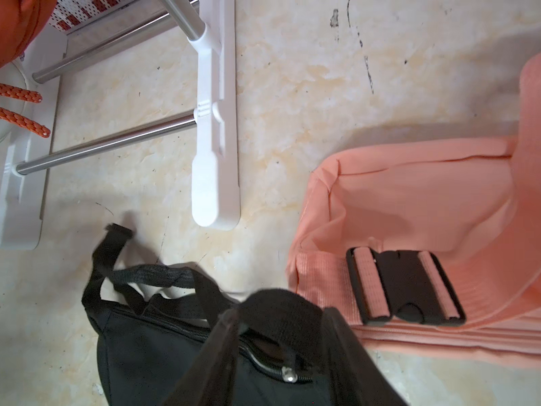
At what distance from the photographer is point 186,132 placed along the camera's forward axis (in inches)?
12.26

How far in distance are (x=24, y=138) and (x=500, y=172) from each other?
632 millimetres

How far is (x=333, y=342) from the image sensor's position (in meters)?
0.079

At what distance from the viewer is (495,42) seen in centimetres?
19.4

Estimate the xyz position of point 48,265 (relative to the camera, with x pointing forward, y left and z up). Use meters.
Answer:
(0.374, 0.352, -0.092)

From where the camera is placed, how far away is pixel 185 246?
0.283 m

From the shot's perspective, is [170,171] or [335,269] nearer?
[335,269]

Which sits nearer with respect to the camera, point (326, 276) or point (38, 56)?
point (326, 276)

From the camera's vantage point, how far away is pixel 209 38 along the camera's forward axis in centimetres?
25.0

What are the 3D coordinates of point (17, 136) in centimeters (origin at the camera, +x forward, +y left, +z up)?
(38.9, 41.8, 10.3)

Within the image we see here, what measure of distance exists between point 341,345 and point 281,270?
16.4 centimetres

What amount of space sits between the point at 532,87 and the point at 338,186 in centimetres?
13.0

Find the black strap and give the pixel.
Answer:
[278,316]

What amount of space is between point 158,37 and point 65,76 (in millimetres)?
232

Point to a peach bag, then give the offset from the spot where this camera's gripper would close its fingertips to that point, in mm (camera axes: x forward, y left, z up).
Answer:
(425,196), offset (84, -122, 54)

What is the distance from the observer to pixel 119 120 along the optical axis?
368mm

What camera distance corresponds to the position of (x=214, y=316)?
0.231 meters

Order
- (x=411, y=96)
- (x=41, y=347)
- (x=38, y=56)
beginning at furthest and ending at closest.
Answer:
(x=38, y=56) > (x=41, y=347) > (x=411, y=96)

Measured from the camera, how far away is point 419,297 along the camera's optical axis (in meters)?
0.129
